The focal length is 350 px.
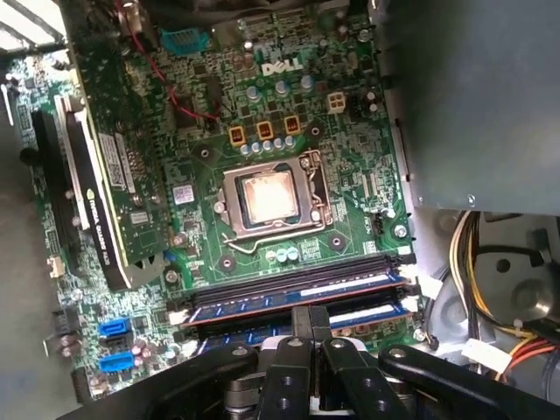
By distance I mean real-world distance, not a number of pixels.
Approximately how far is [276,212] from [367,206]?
61mm

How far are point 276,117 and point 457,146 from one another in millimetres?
112

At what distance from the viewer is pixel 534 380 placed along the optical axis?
20.5 cm

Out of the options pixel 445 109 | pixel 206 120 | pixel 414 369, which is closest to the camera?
pixel 414 369

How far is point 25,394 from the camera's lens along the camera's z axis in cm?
19.8

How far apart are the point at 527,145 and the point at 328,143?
0.124 meters

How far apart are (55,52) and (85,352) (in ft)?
0.671

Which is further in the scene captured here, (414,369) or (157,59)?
(157,59)

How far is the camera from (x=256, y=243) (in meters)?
0.230

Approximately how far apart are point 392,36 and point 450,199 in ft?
0.369

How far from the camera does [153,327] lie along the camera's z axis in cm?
23.6

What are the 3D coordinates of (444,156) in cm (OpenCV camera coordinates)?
(8.8, -3.1, 18.4)

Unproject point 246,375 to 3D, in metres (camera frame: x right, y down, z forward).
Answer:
(-0.010, 0.049, 0.105)

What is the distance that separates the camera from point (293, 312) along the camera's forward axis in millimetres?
158

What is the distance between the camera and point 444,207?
19.7cm

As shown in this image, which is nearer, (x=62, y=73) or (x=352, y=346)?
(x=352, y=346)

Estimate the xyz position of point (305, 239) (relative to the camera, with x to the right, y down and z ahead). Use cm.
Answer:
(1.7, 1.7, 23.3)

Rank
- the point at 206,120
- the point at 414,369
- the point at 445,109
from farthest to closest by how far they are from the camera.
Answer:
the point at 206,120
the point at 445,109
the point at 414,369

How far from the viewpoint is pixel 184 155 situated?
0.231 meters

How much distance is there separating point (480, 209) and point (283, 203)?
11.4 centimetres

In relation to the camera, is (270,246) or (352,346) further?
(270,246)

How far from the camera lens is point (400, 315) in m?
0.202

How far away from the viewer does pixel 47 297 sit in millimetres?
227
